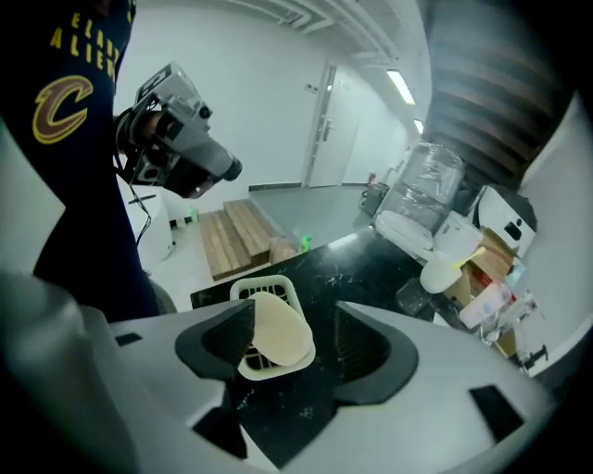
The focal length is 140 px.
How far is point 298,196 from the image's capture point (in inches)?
79.81

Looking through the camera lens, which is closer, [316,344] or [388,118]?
[316,344]

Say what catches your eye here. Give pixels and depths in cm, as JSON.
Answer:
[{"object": "white slatted soap dish", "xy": [263, 285], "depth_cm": 19.9}]

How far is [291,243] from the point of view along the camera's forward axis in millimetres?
1165

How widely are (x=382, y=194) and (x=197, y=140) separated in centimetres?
213.8

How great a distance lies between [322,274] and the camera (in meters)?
0.25

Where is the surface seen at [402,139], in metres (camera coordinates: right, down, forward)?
(3.095, -2.765, 3.011)

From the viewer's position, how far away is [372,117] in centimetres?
208.9

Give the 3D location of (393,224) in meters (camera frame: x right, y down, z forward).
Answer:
(0.682, -0.067, 0.866)

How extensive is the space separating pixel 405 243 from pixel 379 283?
0.76 meters

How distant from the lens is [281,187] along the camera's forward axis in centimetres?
211.1

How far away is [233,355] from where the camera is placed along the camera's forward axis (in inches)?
2.56

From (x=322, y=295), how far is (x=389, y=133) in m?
4.18

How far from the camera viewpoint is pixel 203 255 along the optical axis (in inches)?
50.79

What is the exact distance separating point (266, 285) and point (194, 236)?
5.661 ft

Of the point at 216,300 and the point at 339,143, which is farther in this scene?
the point at 339,143

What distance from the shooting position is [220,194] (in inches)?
66.91

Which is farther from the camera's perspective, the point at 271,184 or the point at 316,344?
the point at 271,184
